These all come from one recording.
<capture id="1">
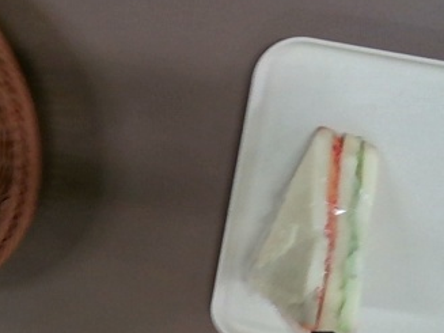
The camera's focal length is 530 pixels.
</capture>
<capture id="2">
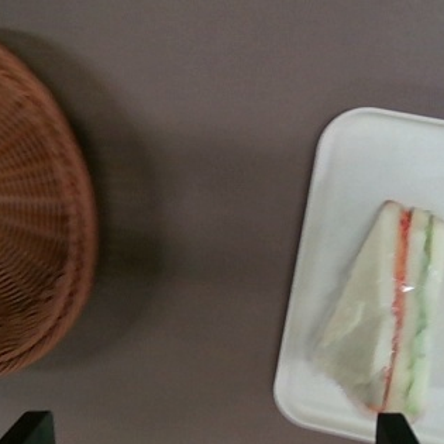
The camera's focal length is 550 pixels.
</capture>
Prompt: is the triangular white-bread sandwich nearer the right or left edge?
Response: right

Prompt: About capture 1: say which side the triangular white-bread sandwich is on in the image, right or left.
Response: right

